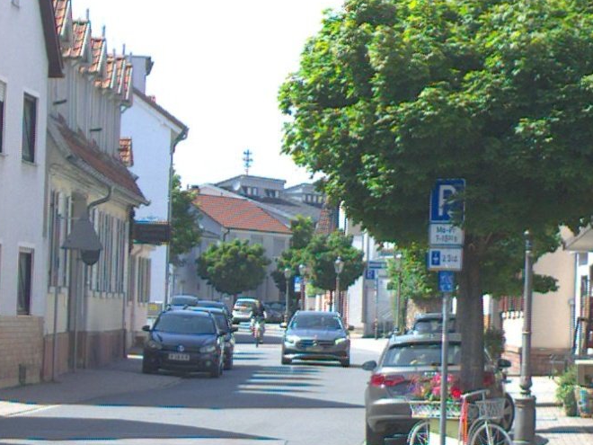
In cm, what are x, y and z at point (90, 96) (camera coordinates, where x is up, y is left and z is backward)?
(269, 443, -6623)

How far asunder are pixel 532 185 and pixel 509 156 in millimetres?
669

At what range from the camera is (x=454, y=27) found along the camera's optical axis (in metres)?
30.5

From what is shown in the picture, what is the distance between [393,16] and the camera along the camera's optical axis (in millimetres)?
30977

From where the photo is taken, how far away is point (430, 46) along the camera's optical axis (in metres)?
30.0

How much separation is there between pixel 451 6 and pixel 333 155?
2296mm

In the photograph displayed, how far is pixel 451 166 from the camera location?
1187 inches

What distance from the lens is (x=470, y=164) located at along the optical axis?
99.0ft

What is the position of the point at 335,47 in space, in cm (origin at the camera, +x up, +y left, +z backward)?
(180, -41, -3202)

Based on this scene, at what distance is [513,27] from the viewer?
99.8 feet

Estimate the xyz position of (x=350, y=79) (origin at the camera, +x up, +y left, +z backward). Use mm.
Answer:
(1444, -549, -31317)

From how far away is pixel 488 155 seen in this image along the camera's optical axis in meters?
30.0

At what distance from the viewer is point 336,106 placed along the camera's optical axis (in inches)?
1234

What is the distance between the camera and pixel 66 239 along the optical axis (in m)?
58.4
